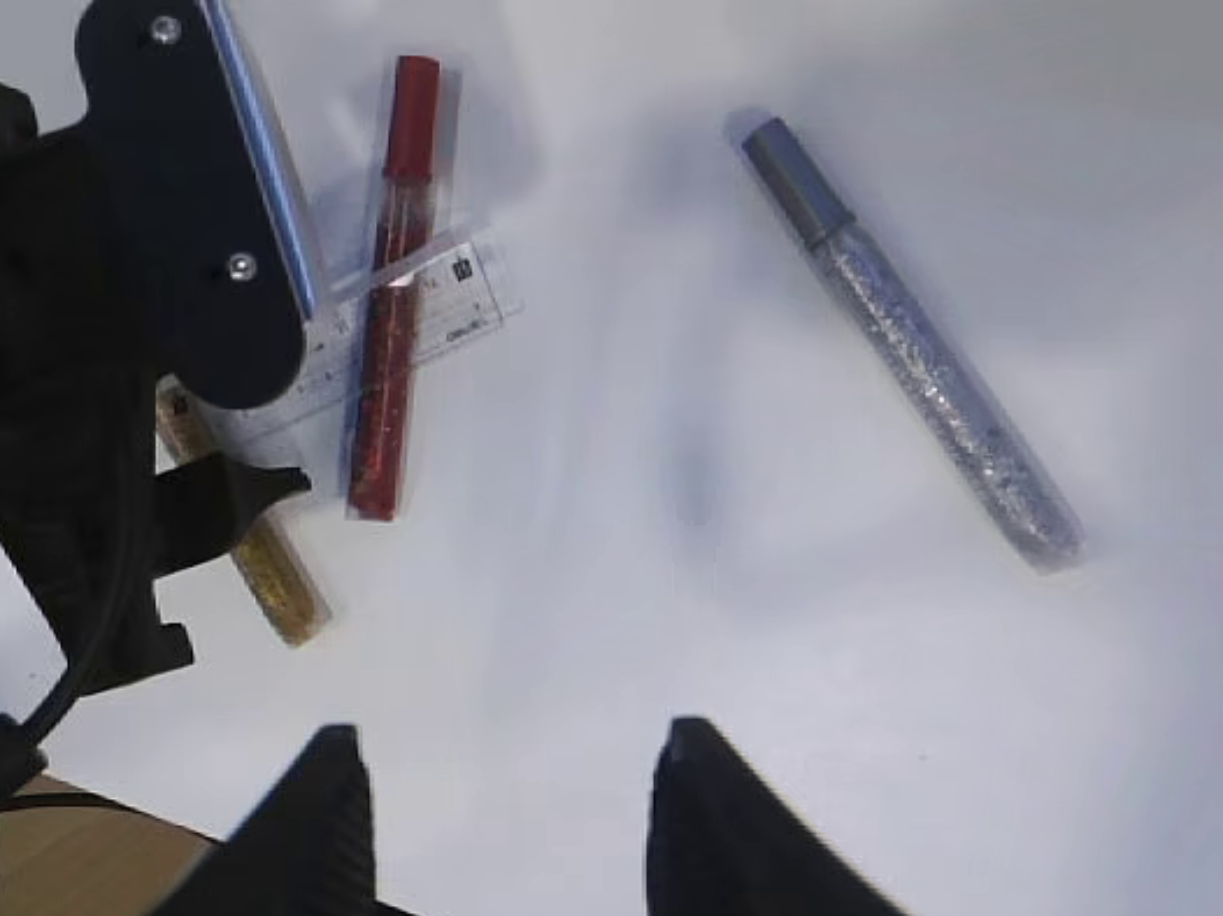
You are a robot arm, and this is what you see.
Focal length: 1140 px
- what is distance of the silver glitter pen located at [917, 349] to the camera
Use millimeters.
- 278mm
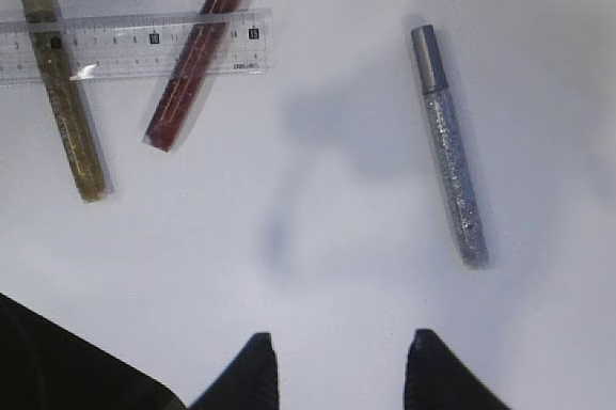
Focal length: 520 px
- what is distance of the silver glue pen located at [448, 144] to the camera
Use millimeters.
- 274mm
